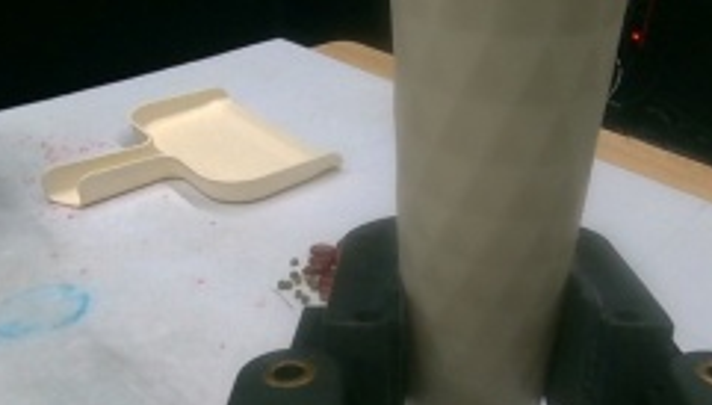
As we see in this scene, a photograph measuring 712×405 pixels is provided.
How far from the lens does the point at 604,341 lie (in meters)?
0.073

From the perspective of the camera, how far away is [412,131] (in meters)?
0.075

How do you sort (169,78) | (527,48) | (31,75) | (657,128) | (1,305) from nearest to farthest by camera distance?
(527,48) → (1,305) → (169,78) → (31,75) → (657,128)

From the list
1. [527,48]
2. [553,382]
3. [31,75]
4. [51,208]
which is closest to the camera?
[527,48]

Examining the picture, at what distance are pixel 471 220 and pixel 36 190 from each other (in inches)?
18.55

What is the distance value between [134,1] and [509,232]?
1.284 meters

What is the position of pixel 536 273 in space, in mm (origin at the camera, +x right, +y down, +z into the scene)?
(23, 9, 79)

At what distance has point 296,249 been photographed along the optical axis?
41.0 centimetres

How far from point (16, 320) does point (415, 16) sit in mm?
356

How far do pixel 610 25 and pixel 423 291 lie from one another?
3.9cm

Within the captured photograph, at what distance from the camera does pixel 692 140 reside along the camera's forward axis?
1914 mm

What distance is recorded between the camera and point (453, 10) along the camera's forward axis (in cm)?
6.4

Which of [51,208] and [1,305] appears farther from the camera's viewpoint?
[51,208]

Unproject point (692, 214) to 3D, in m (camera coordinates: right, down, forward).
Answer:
(0.241, 0.008, 0.437)

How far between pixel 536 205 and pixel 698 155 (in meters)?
2.099

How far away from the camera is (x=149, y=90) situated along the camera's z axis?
64.3cm

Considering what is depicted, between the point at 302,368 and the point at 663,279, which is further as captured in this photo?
the point at 663,279

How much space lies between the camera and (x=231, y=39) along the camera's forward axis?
1.400 m

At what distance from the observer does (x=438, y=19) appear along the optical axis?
0.066 m

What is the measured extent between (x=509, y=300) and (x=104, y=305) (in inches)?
13.03

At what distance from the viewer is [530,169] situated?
0.233ft

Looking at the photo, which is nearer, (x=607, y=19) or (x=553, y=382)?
(x=607, y=19)

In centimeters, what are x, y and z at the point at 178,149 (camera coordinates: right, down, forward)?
(-14.0, -4.2, 53.7)
